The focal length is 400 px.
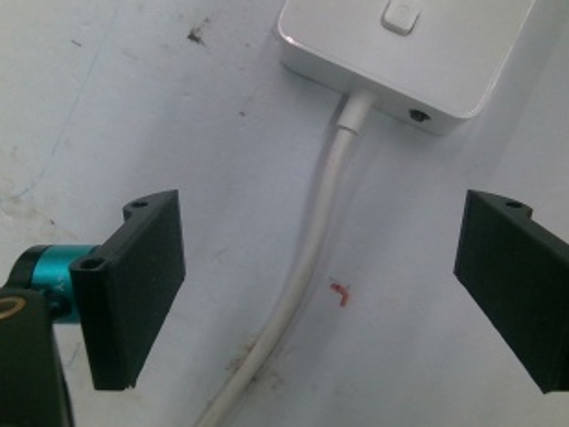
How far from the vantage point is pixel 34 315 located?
0.063 meters

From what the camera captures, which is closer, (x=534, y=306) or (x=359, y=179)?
(x=534, y=306)

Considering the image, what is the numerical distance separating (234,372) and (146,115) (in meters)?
0.125

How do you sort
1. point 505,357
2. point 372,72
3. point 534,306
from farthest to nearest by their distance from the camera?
point 505,357 > point 372,72 > point 534,306

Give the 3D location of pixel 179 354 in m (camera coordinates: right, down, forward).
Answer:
(-0.048, 0.064, 0.182)

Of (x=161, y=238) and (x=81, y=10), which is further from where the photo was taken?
(x=81, y=10)

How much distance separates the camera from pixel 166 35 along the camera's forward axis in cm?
18.5

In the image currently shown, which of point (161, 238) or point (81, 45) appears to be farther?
point (81, 45)

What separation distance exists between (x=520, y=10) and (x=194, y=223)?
15.7cm

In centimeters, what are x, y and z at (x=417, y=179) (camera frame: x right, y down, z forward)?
(5.9, -1.5, 17.7)

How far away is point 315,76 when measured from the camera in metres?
0.172

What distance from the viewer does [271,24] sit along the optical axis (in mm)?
182

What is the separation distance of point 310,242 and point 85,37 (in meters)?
0.144

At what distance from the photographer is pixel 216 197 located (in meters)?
0.182

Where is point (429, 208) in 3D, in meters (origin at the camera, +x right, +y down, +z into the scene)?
(0.064, -0.002, 0.176)

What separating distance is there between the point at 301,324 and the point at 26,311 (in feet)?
0.426

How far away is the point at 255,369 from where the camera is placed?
0.177m

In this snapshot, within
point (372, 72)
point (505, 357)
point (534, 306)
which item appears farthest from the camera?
point (505, 357)

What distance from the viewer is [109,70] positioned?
7.35 inches

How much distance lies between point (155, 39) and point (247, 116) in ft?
0.190

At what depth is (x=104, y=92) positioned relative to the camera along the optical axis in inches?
7.35

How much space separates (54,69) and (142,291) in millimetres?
157

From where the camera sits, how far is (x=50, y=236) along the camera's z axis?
0.187 m
